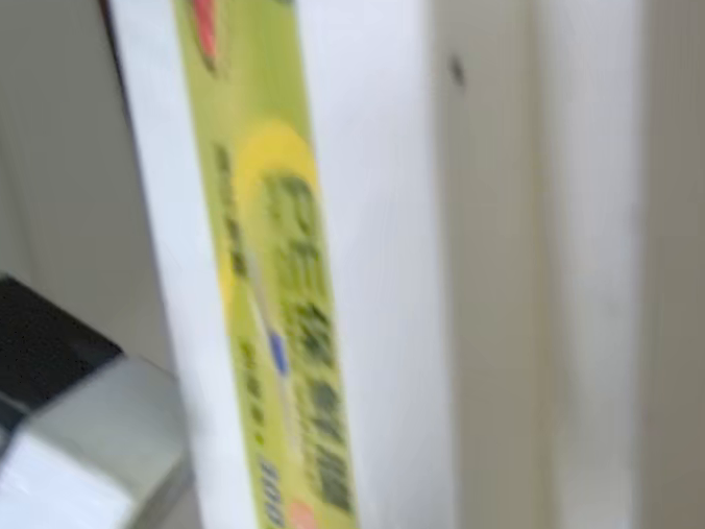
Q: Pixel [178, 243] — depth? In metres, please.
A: 0.117 m
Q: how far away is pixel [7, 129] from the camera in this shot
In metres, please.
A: 0.356 m
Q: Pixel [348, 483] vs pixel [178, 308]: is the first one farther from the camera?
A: nope
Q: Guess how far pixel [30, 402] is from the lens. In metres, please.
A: 0.126 m
